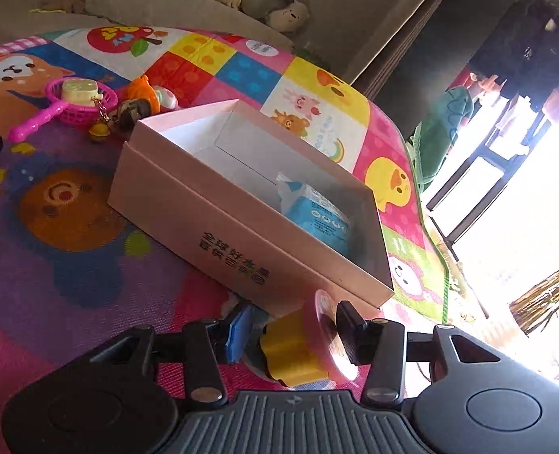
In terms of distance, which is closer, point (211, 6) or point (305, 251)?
point (305, 251)

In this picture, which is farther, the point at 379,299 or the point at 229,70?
the point at 229,70

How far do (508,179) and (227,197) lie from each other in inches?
114.72

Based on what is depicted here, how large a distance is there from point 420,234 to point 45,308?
61.0cm

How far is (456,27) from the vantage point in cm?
82.4

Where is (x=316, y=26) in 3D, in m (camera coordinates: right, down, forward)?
(0.163, -0.949, 1.169)

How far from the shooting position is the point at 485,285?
1905 millimetres

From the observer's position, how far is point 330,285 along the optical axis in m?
0.181

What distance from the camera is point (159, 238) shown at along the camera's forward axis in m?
0.195

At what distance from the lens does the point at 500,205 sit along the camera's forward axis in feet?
7.205

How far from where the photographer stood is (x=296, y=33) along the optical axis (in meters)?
1.171

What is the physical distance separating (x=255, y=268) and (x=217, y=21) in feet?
4.040

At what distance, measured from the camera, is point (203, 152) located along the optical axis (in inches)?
13.00

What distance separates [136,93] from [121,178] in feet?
0.542

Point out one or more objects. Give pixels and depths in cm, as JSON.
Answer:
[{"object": "open pink cardboard box", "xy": [227, 222], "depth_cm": 17.7}, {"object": "blue packet", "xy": [317, 220], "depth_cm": 25.5}]

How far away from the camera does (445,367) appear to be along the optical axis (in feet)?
0.204

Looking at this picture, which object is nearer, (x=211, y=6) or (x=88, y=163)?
(x=88, y=163)

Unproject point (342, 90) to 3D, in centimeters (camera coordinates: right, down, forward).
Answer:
(13.3, -29.8, 59.1)
